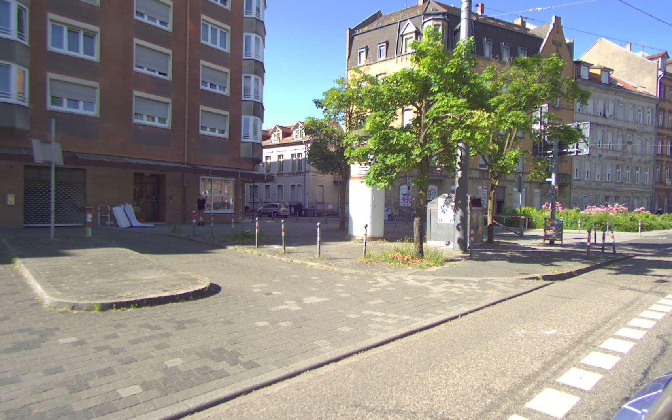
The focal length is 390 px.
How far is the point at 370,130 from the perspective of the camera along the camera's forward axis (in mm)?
11849

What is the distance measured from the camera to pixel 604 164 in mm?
45123

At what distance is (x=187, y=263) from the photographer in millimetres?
9411

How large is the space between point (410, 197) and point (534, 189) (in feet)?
44.6

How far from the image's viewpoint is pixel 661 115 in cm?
4913

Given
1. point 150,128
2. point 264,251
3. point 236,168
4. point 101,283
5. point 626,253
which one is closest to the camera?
point 101,283

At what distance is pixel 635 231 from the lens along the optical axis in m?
26.1

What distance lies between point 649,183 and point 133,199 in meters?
55.7

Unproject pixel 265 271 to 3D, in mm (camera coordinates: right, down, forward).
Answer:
(-1570, 1312, 8645)

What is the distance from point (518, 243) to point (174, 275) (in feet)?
42.9

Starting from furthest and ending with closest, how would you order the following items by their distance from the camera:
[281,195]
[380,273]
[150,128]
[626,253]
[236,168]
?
[281,195]
[236,168]
[150,128]
[626,253]
[380,273]

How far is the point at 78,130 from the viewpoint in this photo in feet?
61.7

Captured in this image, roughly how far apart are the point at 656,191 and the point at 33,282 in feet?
201

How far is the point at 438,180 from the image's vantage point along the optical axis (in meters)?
35.6

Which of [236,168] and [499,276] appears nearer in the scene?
[499,276]

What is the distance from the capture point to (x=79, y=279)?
6.66 meters

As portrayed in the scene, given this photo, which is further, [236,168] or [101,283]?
[236,168]

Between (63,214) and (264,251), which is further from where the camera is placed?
(63,214)

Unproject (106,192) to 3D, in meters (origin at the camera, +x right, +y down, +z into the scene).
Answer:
(-11.89, -0.87, 19.83)

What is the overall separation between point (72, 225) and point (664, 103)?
62.5 metres

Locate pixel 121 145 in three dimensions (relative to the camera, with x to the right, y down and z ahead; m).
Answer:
(-11.28, -3.24, 20.20)

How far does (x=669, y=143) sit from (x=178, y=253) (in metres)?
61.0

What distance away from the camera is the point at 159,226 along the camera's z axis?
2010 cm
